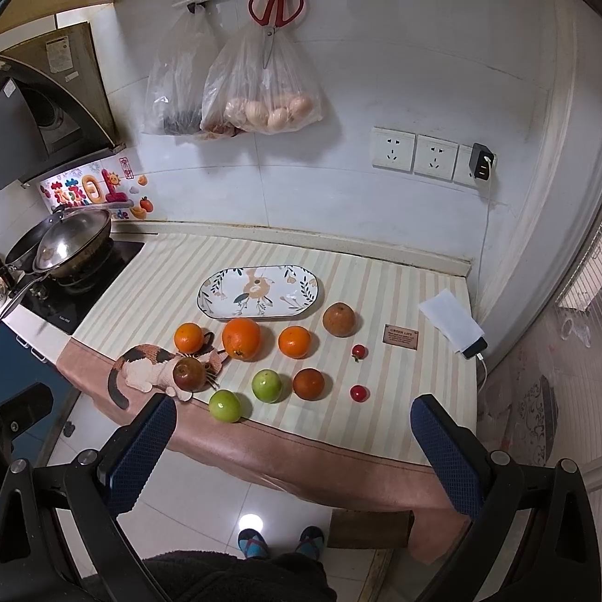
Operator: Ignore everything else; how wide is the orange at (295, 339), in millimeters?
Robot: I'd say 59 millimeters.
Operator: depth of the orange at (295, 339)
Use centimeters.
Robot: About 52.7 centimeters from the camera.
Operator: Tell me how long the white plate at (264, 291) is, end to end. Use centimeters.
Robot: Roughly 27.8 centimeters at its longest.
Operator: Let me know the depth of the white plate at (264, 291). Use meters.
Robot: The white plate at (264, 291) sits about 0.662 meters away.
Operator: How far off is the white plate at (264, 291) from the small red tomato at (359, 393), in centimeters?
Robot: I'd say 32.2 centimeters.
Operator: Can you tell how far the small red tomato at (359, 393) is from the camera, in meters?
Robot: The small red tomato at (359, 393) sits about 0.477 meters away.
